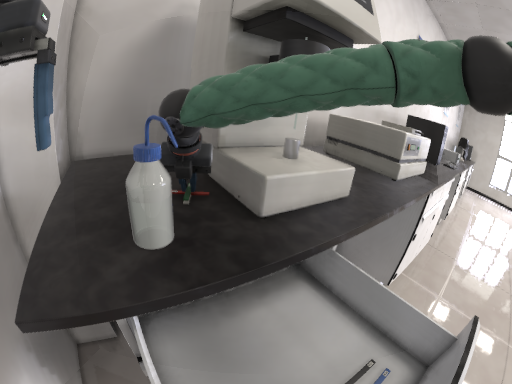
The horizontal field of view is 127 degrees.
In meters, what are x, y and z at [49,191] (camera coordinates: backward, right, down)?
(-0.528, -0.655, -0.002)

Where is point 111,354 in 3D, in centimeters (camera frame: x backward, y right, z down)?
(-76.5, -69.5, 78.2)

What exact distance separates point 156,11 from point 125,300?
37.65 inches

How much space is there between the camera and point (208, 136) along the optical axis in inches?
24.88

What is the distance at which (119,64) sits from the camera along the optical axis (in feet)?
2.194

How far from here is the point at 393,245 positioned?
1.259m

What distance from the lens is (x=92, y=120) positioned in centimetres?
69.5

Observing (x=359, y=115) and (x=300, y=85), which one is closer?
(x=300, y=85)

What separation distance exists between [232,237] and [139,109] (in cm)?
69.0

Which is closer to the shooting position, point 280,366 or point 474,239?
point 280,366

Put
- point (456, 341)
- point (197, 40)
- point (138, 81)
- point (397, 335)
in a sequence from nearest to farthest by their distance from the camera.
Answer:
point (456, 341), point (397, 335), point (197, 40), point (138, 81)

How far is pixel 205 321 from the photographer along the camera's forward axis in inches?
17.01

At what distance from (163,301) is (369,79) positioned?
1.266 feet

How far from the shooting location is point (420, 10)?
1616mm

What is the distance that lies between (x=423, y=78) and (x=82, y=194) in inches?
28.16

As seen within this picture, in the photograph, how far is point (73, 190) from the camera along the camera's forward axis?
1.595 feet

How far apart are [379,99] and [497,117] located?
7.618m

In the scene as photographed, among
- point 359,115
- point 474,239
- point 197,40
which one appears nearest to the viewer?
point 197,40

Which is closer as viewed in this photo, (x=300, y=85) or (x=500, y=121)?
(x=300, y=85)

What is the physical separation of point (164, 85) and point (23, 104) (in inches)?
21.39

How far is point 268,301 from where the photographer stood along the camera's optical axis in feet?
1.667

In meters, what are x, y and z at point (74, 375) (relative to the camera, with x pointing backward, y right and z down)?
(-0.537, -0.770, 0.778)

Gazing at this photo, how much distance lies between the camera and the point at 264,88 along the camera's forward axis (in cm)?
28.8
